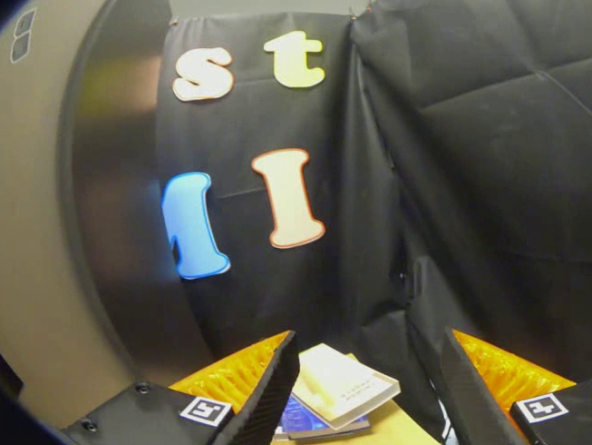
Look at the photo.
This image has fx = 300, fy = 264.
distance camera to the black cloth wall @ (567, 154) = 29.3 centimetres
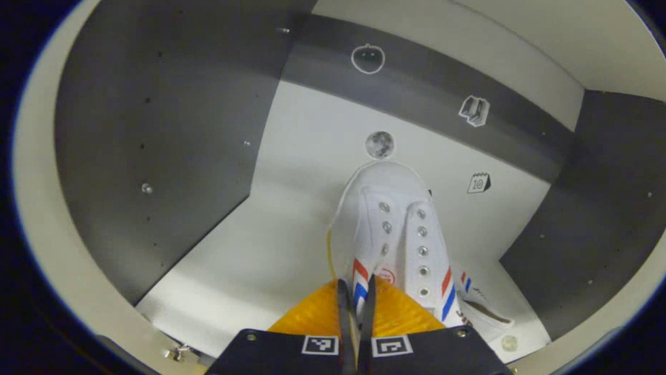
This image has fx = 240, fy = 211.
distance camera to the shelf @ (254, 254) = 26.8 centimetres
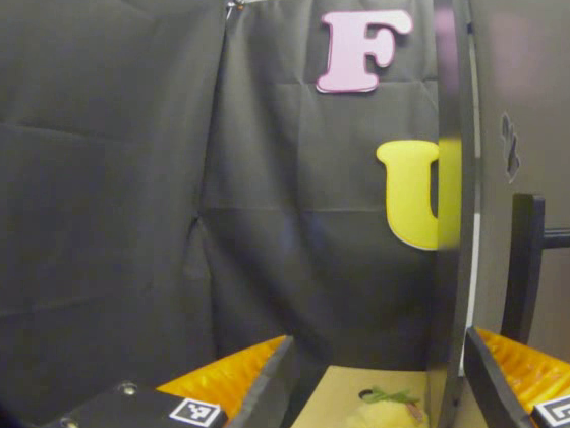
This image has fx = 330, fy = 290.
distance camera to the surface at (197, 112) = 96.0 centimetres
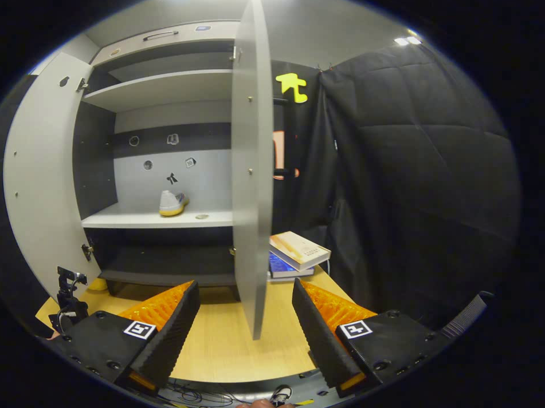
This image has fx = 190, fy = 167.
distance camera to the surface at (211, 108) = 58.6 centimetres
